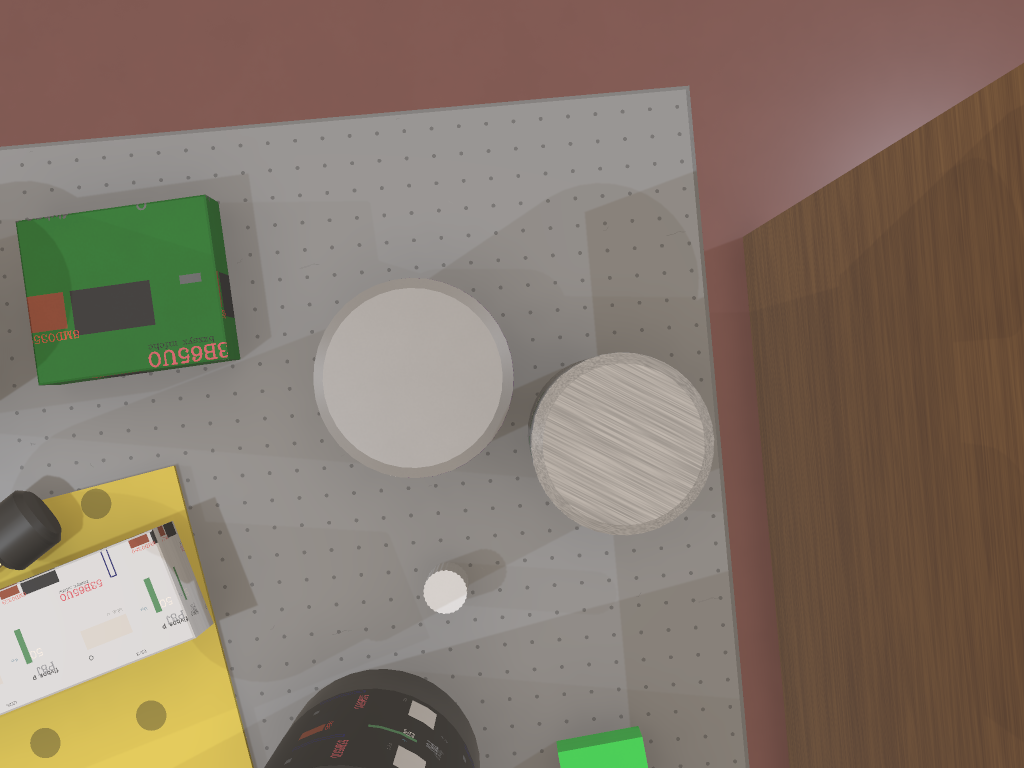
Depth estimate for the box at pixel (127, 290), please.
It's roughly 59.3cm from the lens.
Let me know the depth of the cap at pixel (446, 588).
Depth: 59.5cm.
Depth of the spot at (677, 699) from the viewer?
That's 62.1cm.
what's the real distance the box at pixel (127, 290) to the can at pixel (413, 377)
Around 15.6cm, point to point.
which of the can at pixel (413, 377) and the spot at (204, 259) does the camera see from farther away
That's the spot at (204, 259).
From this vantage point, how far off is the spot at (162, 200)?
It's about 59.3cm away.
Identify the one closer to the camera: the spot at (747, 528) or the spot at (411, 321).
That would be the spot at (411, 321).
